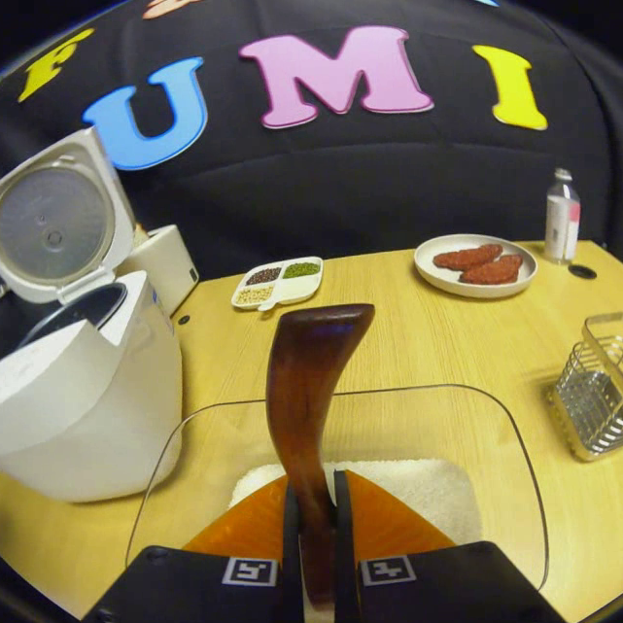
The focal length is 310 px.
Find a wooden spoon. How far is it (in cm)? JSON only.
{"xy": [294, 406], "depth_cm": 8.6}
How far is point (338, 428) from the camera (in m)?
0.285
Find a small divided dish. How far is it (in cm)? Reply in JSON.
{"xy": [286, 280], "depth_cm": 55.5}
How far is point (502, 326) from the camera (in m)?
0.343
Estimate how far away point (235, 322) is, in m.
0.500
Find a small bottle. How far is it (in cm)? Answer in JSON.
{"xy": [558, 197], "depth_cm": 33.9}
